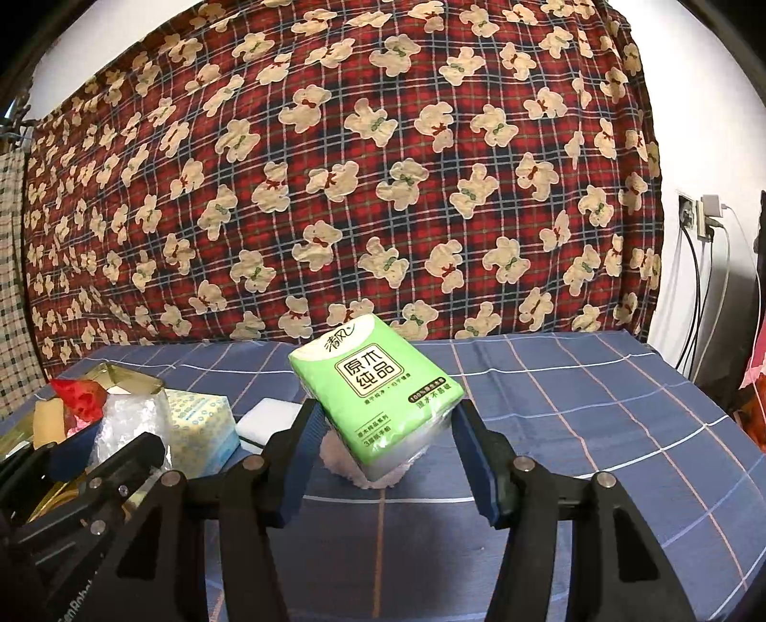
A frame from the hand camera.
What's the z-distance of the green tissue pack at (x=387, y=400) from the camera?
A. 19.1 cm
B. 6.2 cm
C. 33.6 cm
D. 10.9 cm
D. 10.9 cm
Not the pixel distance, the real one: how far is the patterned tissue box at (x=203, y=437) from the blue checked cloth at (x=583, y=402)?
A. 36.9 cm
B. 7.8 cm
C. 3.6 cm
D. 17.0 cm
A. 36.9 cm
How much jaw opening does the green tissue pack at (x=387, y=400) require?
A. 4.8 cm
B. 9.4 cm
A. 4.8 cm
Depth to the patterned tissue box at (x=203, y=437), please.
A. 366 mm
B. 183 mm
B. 183 mm
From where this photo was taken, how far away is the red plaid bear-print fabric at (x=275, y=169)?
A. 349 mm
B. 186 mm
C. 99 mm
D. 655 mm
A. 349 mm
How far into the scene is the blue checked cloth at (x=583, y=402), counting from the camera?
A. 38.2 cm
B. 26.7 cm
B. 26.7 cm
